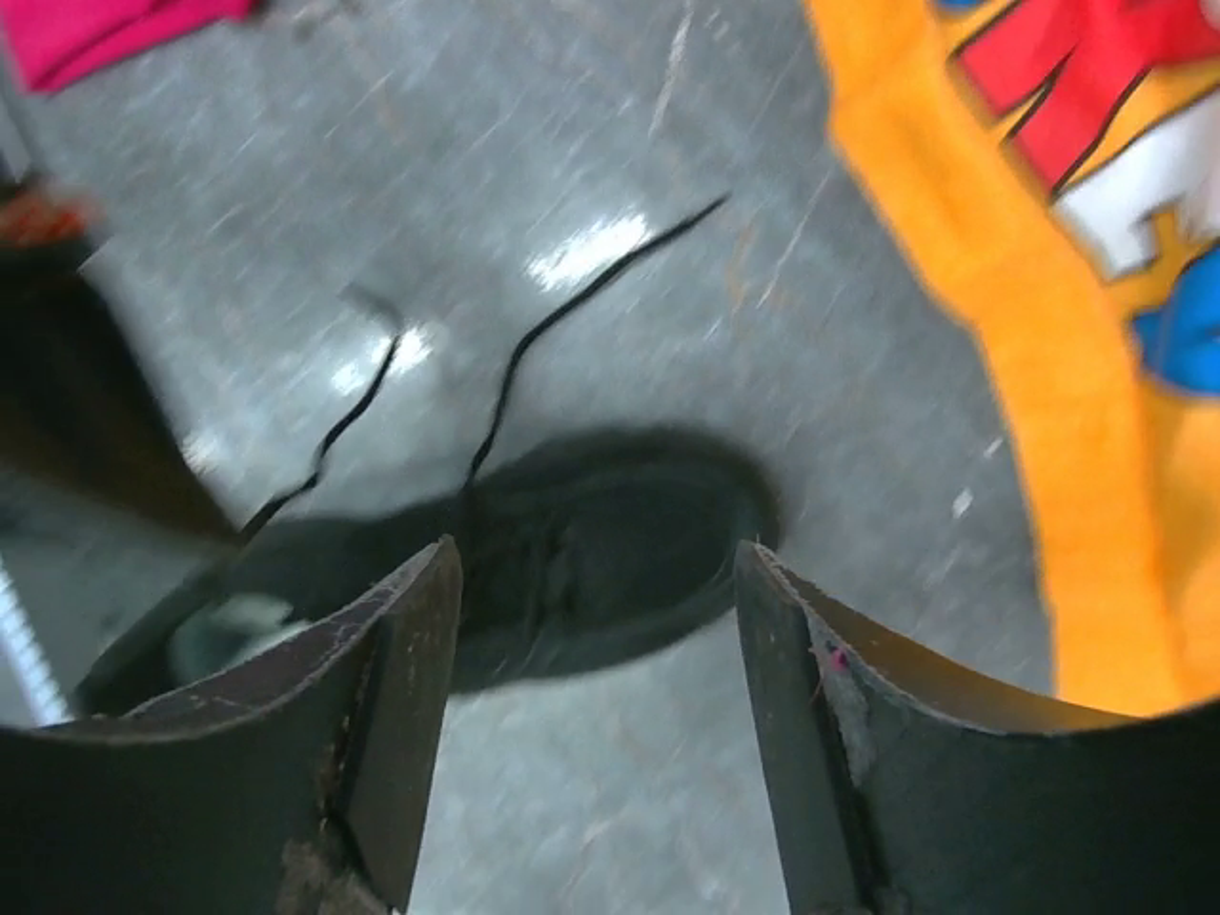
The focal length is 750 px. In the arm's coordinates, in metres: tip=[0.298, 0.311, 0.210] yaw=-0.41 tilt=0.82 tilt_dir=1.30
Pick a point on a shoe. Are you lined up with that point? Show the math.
Shoe: pixel (599, 542)
Where the gripper would land if it went straight down: (652, 494)
Error right in the picture ≈ -0.018 m
Error up in the picture ≈ -0.017 m
Picture right, in the arm's axes = (cos(yaw), sin(yaw)) = (cos(-0.41), sin(-0.41)) = (0.917, -0.399)
Picture up, in the arm's axes = (-sin(yaw), cos(yaw)) = (0.399, 0.917)
Move = error right × picture right + error up × picture up = -0.018 × (0.917, -0.399) + (-0.017) × (0.399, 0.917) = (-0.023, -0.008) m
New position = tip + move = (0.298, 0.311) + (-0.023, -0.008) = (0.275, 0.303) m
Length of the move = √((-0.023)² + (-0.008)²) = 0.024 m
Lined up (within 0.02 m)? 0.024 ≥ 0.02, so no
